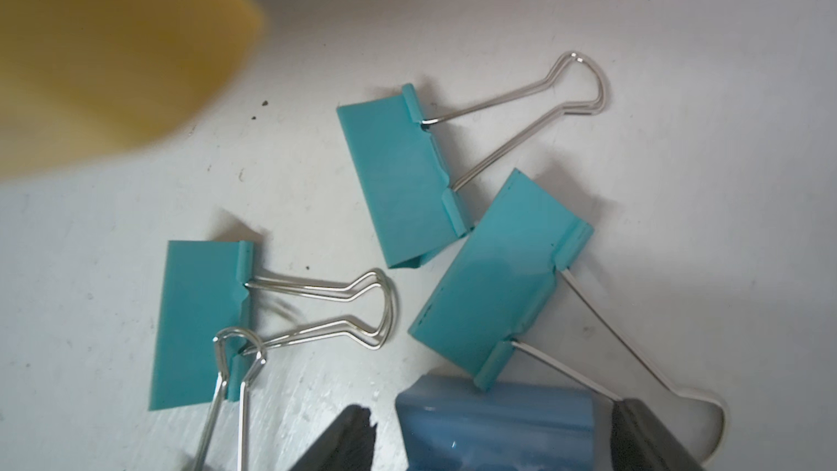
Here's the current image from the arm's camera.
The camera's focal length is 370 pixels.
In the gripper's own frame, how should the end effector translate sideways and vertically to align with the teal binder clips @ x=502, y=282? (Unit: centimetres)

right by 0.5 centimetres; up by 2.8 centimetres

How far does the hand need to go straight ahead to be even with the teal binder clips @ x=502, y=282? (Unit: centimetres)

1.5 centimetres

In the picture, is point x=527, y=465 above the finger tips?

no

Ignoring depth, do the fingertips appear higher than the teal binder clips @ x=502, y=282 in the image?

no

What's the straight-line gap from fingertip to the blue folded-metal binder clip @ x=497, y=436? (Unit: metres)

0.008 metres

